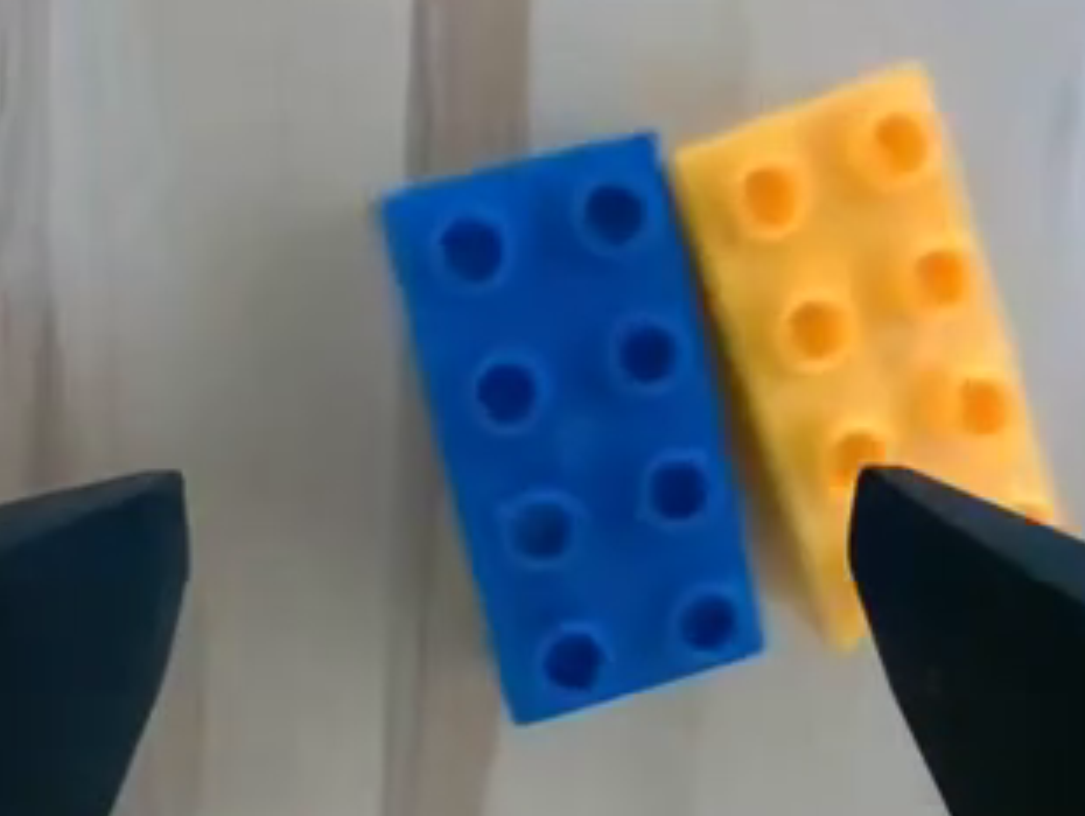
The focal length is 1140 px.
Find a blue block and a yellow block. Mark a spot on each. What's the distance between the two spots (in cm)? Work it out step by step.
Blue block: pixel (568, 418), depth ~ 12.3 cm
Yellow block: pixel (873, 334), depth ~ 12.7 cm
Gap in the image plane ~ 3.6 cm
Depth gap = 12.7 - 12.3 = 0.4 cm
Distance = sqrt(gap in the image plane**2 + depth gap**2) = sqrt(3.6**2 + 0.4**2) = 3.6 cm
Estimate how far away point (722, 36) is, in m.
0.15
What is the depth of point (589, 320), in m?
0.12
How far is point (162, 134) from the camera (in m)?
0.14
